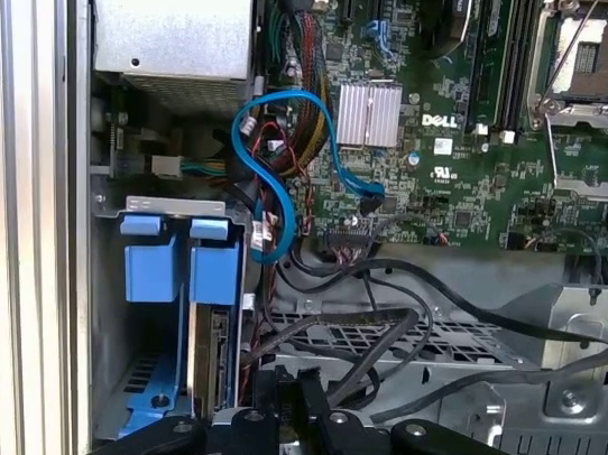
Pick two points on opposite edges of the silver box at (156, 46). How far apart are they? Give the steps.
Actual span ≈ 6.1 cm
Edge pixels: (97, 46), (250, 46)
Span in pixels = 250 - 97 = 153 px
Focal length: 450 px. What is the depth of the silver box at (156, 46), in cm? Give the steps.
Depth = focal length · actual span / span in pixels = 450 · 6.1 / 153 = 17.9 cm
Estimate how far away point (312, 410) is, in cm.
11.8
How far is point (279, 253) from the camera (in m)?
0.249
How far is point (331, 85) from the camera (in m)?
0.316
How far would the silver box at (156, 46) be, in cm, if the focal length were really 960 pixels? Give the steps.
Depth = focal length · actual span / span in pixels = 960 · 6.1 / 153 = 38.3 cm
